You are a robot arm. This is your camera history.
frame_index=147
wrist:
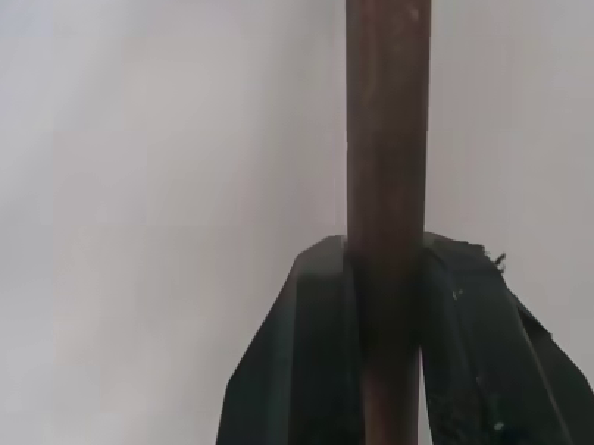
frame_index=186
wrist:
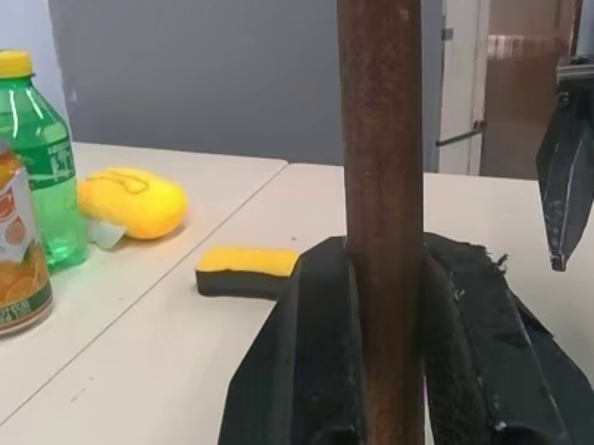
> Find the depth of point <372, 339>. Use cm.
The z-distance from the camera to point <372, 339> is 8.9 centimeters.
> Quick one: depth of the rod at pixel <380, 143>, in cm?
The z-distance from the camera to the rod at pixel <380, 143> is 8.3 centimeters.
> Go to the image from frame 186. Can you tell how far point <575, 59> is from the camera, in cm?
Point <575, 59> sits 19.0 centimeters from the camera.
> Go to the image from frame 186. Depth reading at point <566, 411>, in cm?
Measured from the camera, point <566, 411> is 5.9 centimeters away.
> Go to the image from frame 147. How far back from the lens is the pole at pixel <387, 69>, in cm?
In camera coordinates, the pole at pixel <387, 69> has a depth of 7.8 centimeters.
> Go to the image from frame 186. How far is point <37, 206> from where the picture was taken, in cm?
Seen from the camera, point <37, 206> lies at a depth of 41.2 centimeters.
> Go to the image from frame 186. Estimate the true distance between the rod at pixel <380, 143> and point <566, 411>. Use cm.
The distance separating the rod at pixel <380, 143> and point <566, 411> is roughly 4.2 centimeters.
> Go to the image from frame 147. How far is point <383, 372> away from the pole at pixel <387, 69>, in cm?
In the real scene, point <383, 372> and the pole at pixel <387, 69> are separated by 4.5 centimeters, point to point.
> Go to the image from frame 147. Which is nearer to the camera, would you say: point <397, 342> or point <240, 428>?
The nearer to the camera, of point <397, 342> and point <240, 428>, is point <240, 428>.
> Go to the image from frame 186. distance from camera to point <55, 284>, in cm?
The depth of point <55, 284> is 42.5 centimeters.
